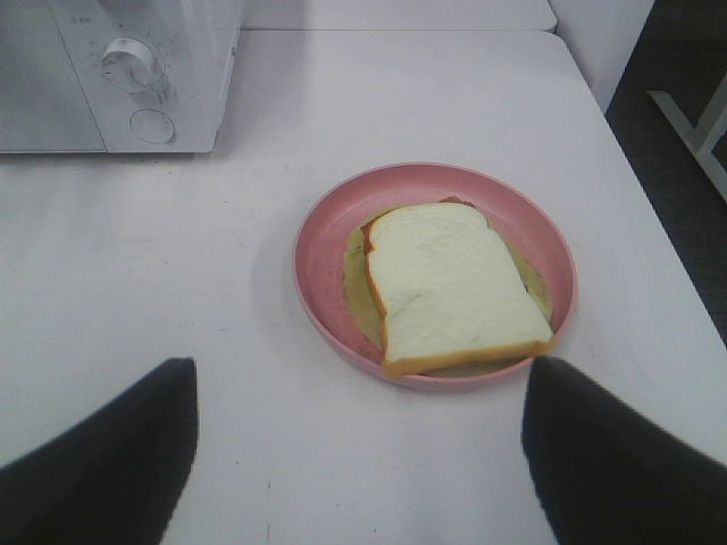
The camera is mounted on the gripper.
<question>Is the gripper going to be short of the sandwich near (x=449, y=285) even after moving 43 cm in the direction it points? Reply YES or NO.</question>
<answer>NO</answer>
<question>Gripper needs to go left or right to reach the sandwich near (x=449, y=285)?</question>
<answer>That's right.</answer>
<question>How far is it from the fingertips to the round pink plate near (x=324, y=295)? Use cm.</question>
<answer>Distance is 30.8 cm.</answer>
